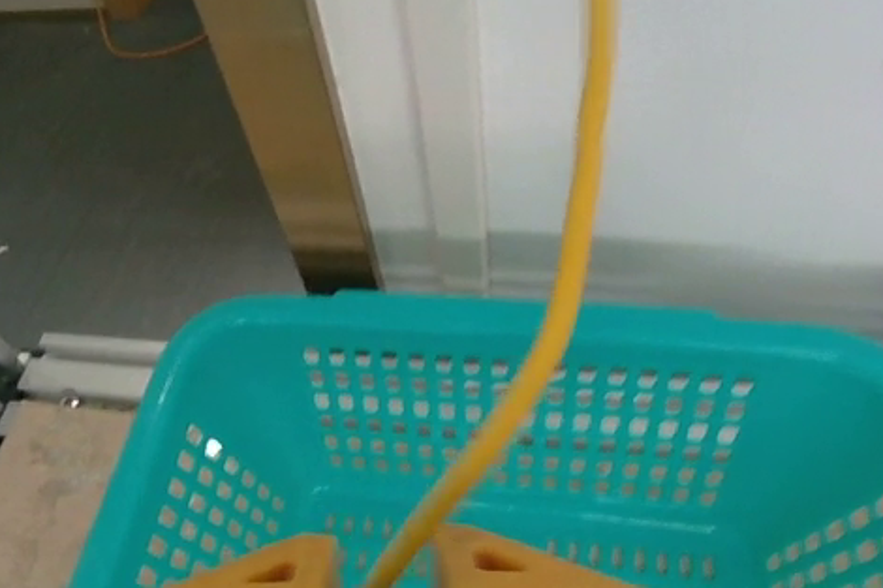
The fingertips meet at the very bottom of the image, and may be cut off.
**How far ahead of your fingertips is the teal basket @ x=759, y=472, counting only the way the gripper faces? No need to be exact.**
0.15 metres

**lateral delta fingertips to the teal basket @ x=759, y=472
No need to be exact.**
Right by 0.14 metres

